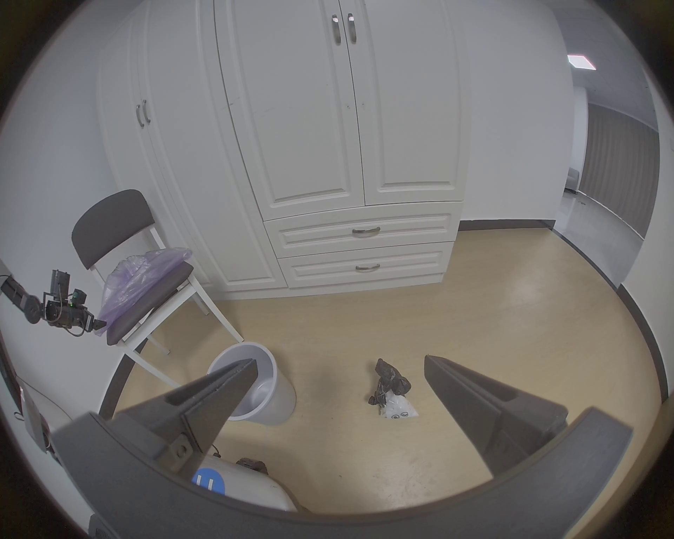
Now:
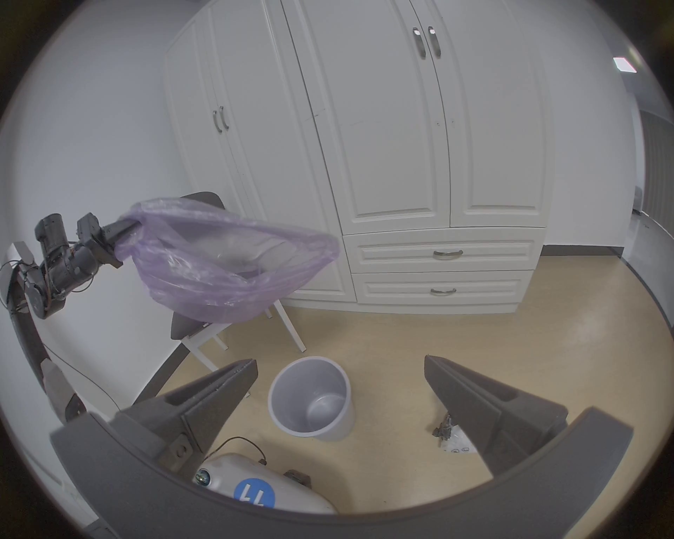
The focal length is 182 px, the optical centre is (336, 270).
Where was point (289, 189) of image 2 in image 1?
[208, 179]
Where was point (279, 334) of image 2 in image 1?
[217, 329]
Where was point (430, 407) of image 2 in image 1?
[366, 378]
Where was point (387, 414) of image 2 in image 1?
[326, 390]
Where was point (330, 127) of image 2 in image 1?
[244, 115]
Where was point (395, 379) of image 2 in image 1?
[330, 356]
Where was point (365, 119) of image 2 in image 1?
[277, 106]
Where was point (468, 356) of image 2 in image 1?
[397, 326]
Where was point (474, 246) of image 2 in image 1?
[391, 222]
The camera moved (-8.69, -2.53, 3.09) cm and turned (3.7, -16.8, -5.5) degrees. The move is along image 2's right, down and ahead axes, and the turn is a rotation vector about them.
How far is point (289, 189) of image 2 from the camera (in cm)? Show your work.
Same point in image 1: (208, 179)
Lens distortion: too large to triangulate
Depth by eye ≈ 66.3 cm
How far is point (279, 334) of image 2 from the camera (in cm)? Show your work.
Same point in image 1: (217, 329)
Lens distortion: too large to triangulate
Depth by eye ≈ 93.6 cm
